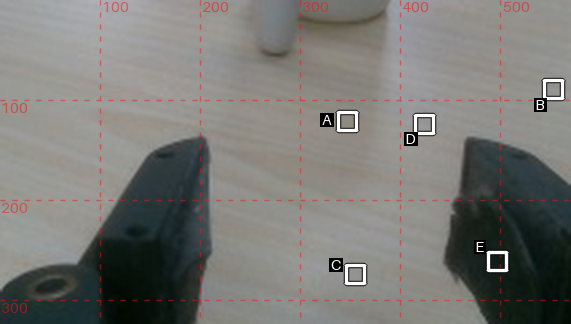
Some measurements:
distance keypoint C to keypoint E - 8 centimetres.
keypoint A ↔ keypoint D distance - 3 centimetres.
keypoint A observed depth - 22 centimetres.
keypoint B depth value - 25 centimetres.
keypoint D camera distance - 22 centimetres.
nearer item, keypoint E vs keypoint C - Keypoint E.
